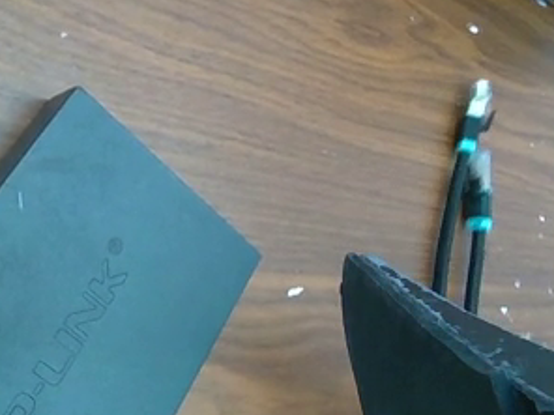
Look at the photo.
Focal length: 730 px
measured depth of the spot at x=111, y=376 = 24.4 centimetres
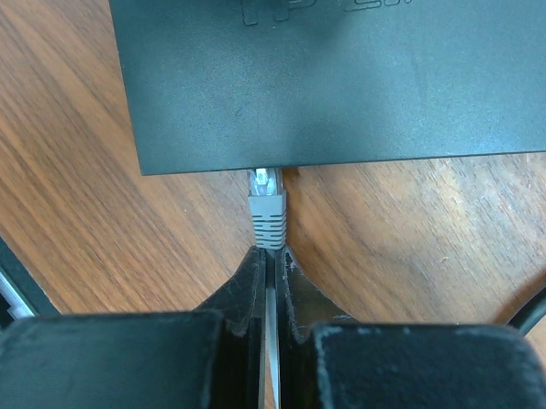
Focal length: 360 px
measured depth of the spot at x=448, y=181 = 13.3 centimetres
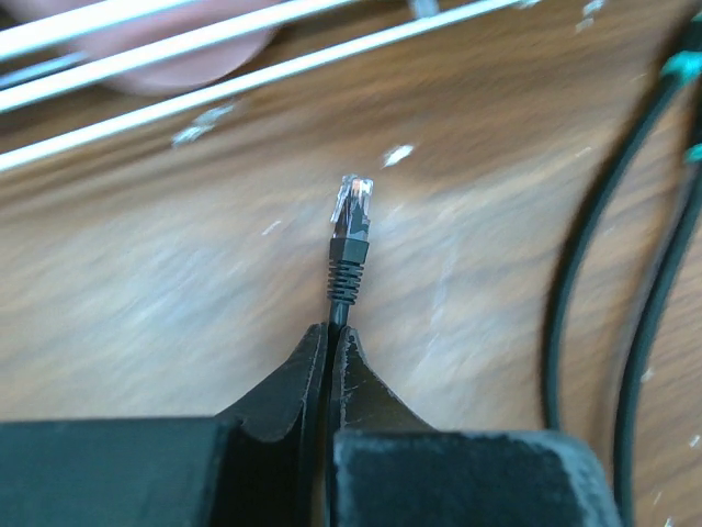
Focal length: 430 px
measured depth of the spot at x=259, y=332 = 15.6 centimetres
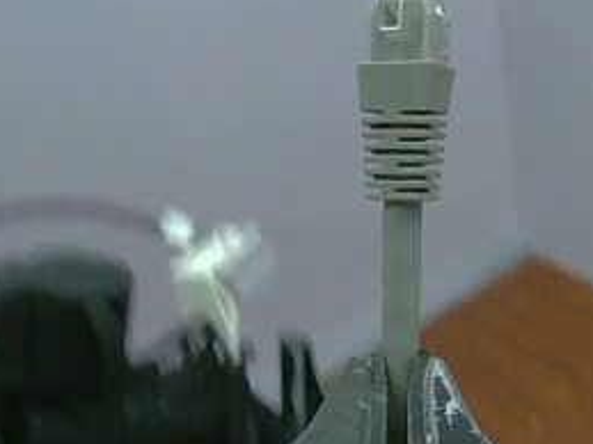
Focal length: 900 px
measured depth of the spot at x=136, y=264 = 84.0 centimetres
